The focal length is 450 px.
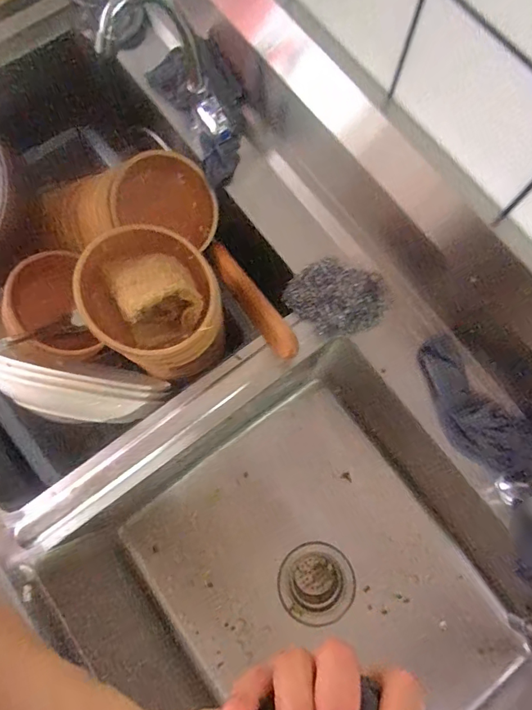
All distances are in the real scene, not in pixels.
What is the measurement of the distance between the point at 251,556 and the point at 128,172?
1.822ft

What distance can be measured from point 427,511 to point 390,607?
14.7cm

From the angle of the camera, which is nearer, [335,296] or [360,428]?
[335,296]

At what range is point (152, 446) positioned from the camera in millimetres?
462

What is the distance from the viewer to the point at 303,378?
0.690 m

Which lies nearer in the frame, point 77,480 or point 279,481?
point 77,480

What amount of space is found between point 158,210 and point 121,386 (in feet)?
0.746

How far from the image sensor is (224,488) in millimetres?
694

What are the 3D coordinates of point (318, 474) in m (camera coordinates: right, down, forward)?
(0.082, 0.187, 0.702)

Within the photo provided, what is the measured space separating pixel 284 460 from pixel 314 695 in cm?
50.1

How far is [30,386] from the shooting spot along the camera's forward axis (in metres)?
0.444

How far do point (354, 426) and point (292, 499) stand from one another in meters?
0.149

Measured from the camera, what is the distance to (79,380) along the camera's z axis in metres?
0.447

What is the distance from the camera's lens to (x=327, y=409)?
0.700 meters

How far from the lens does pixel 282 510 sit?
695 mm

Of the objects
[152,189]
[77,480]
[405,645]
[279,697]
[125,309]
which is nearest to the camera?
[279,697]

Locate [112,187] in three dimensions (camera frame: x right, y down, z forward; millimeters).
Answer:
(-175, -191, 511)

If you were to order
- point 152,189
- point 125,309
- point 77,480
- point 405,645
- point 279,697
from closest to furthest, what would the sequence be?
point 279,697, point 125,309, point 77,480, point 152,189, point 405,645

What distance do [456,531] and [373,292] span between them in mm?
398

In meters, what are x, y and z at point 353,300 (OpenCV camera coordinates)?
(0.092, -0.058, 0.471)

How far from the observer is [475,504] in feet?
2.092

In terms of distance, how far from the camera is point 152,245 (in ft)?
1.411

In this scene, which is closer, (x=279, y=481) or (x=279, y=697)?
(x=279, y=697)
